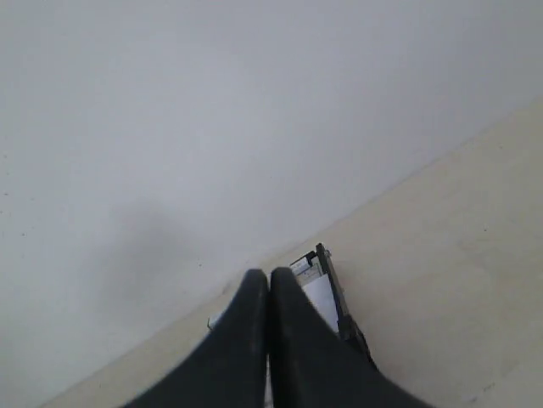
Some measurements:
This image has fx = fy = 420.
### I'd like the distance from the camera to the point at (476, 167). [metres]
Around 0.581m.

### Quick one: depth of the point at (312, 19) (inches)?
Around 22.8in.

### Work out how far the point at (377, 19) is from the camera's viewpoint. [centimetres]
Around 58.4cm.

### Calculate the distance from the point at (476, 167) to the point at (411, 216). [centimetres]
Around 11.2cm.

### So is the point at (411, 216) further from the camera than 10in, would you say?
Yep.

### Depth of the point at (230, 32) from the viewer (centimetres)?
Around 58.1cm.

